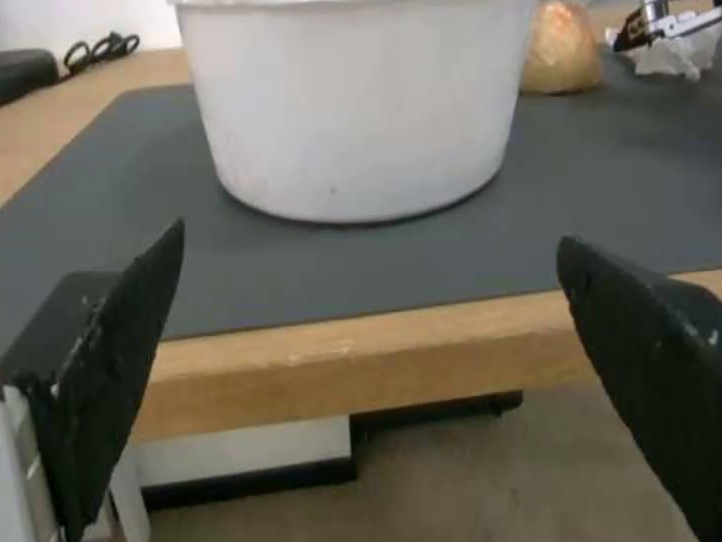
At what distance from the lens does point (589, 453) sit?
1183 millimetres

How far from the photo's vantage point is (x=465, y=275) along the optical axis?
0.240 meters

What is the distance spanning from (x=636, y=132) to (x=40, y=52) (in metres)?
0.689

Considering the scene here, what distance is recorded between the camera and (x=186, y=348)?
211 mm

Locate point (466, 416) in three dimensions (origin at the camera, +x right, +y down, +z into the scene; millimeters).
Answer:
(269, 280, 1272)

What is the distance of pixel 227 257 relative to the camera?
25.6cm

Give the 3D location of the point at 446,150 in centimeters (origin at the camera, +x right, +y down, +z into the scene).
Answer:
(4.6, -5.0, 26.5)

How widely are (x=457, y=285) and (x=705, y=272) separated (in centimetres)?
11.6

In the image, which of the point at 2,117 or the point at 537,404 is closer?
the point at 2,117

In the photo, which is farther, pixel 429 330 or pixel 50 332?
pixel 429 330

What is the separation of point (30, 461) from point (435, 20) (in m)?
0.207

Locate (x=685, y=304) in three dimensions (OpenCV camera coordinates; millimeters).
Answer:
(61, 5, 94)

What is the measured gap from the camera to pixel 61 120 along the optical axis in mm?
469

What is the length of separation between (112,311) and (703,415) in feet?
0.354

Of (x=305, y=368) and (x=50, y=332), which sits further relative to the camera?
(x=305, y=368)

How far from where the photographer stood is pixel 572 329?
0.221 metres

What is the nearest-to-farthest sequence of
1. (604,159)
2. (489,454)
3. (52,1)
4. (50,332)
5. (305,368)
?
1. (50,332)
2. (305,368)
3. (604,159)
4. (52,1)
5. (489,454)

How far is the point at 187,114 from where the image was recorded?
1.482 ft

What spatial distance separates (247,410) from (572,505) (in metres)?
1.061

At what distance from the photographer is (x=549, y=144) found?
0.354 metres

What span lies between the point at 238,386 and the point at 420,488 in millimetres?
987

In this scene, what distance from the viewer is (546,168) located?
0.326 meters

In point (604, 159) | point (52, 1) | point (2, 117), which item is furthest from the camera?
point (52, 1)
